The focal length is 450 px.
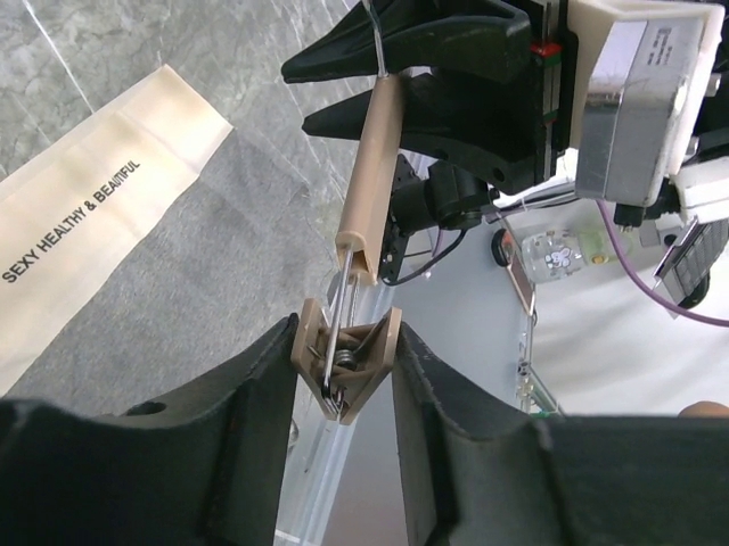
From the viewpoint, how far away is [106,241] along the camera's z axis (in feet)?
1.012

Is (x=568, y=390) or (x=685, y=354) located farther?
(x=568, y=390)

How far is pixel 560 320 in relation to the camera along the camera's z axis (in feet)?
4.201

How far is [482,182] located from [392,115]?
35.6 cm

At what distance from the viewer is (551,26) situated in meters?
0.157

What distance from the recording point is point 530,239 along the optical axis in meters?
1.041

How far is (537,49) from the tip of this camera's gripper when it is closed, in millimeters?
121

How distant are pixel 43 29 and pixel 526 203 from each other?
2.448 ft

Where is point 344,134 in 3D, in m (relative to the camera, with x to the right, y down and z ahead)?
(-0.009, -0.070, 0.222)

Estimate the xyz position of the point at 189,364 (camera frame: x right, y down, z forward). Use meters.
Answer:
(-0.132, 0.068, 0.340)

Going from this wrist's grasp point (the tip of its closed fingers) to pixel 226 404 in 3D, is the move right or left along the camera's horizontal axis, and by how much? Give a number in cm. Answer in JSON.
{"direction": "left", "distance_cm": 1.8}

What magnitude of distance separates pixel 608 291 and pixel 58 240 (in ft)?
4.084

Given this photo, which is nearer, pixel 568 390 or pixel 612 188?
pixel 612 188

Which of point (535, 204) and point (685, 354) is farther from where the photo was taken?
point (685, 354)

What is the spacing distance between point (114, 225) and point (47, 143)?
0.066 metres

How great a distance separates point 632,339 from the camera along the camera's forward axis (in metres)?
1.265

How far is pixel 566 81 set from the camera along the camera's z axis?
168 millimetres

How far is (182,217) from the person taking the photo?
361 mm

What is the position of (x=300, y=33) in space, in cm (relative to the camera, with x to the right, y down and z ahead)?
(-7.6, -29.4, 53.6)

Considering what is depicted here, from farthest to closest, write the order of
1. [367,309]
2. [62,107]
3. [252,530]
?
[367,309]
[62,107]
[252,530]

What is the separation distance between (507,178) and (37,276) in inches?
11.04

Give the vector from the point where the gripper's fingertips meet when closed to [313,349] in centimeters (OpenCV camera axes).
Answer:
(-0.8, 0.4, -2.1)

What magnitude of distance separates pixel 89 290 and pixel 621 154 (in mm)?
309

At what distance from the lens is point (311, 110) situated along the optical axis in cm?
52.5

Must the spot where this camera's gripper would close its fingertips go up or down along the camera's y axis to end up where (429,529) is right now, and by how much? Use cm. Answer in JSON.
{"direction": "down", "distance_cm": 2.3}

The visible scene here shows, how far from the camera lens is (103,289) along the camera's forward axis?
0.984ft

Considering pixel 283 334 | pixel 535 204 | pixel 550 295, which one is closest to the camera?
pixel 283 334
